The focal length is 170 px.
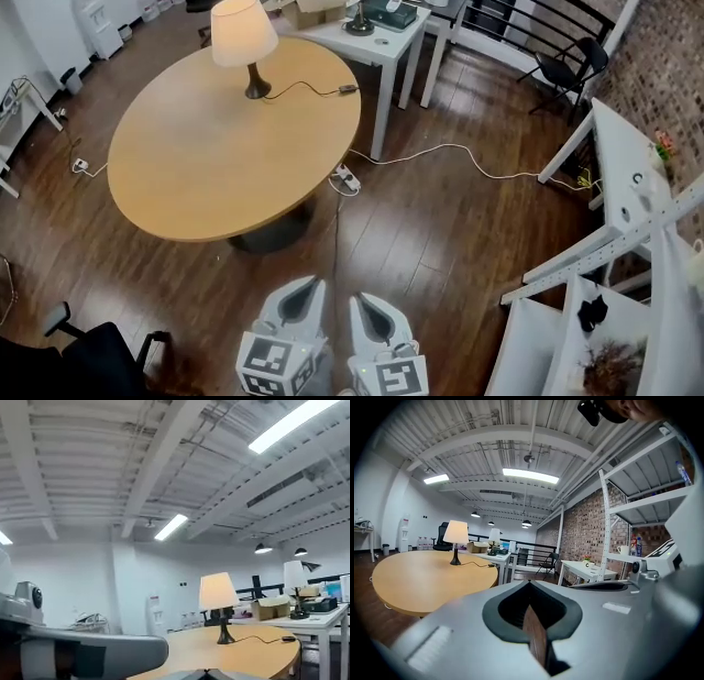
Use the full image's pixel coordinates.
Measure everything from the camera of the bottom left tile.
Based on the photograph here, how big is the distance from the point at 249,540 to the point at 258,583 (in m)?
2.226

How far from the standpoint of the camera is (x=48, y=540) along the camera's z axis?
3.676m

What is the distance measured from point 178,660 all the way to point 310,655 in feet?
6.924

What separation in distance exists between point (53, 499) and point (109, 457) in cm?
143.0

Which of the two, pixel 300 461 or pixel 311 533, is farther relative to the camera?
pixel 311 533

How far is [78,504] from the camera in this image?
3347 mm

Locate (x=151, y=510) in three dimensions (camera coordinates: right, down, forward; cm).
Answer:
(-51.9, -66.5, 404.3)

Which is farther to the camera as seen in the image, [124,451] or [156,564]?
[156,564]

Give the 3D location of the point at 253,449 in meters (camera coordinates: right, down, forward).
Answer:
(0.773, -0.975, 1.659)

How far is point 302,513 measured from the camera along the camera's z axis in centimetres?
366.5

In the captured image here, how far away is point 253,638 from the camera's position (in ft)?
2.340

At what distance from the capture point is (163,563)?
15.393ft

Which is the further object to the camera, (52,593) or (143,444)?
(52,593)

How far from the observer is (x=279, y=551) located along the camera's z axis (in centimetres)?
510.4

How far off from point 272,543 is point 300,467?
3572mm

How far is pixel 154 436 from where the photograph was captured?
2.113 meters

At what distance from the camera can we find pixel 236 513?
14.434 ft
